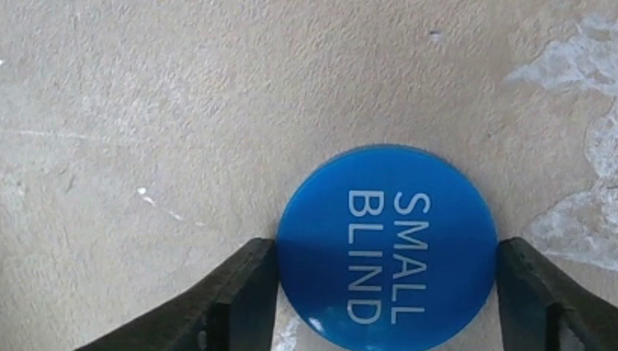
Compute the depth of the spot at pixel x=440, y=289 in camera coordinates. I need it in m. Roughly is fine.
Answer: 0.14 m, roughly.
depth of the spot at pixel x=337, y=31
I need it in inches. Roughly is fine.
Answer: It's 5 in away.
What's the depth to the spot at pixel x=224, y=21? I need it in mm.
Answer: 143 mm or so.
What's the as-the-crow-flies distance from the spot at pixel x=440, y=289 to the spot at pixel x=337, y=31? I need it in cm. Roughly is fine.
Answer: Around 6 cm.
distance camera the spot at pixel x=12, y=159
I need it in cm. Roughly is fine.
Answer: Roughly 16 cm from the viewpoint.
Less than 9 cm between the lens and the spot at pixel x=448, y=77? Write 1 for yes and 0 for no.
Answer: 0
